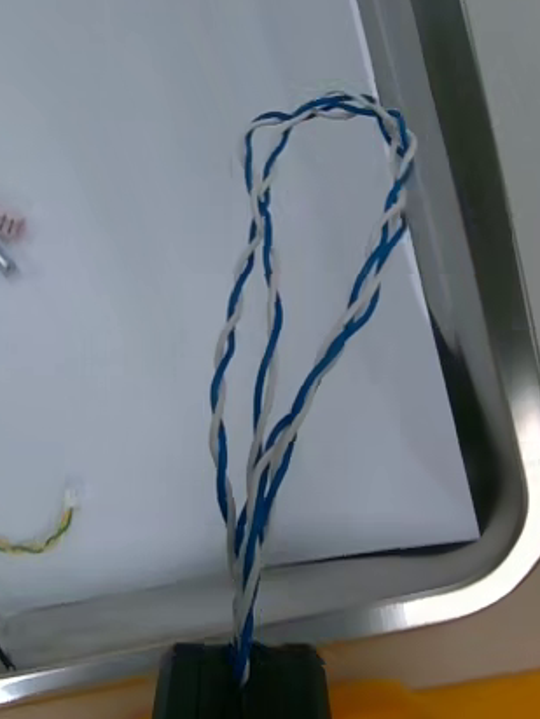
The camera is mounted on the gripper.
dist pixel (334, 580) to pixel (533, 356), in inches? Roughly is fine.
4 inches

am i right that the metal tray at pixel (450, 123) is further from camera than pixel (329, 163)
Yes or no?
no

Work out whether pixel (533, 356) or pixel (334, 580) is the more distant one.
pixel (334, 580)

